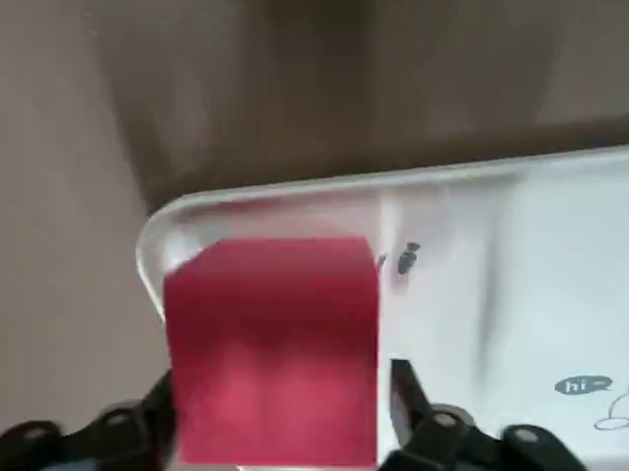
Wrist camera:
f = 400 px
1. in the picture how much farther away the surface at (419, 261) is than the red foam block at (273, 345)
Measure in centimetres. Format: JSON
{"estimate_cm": 6}
2. Work out how far the surface at (546, 176) is from the camera's viewpoint. Measure in centimetres. Format: JSON
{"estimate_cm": 15}
3. Estimate how far the surface at (272, 16) lies from the red foam block at (273, 345) in the physical scene. Measure in centimetres. Format: JSON
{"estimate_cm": 10}
4. What's the camera's distance to the surface at (219, 29) (centimetres)? Format: JSON
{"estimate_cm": 13}
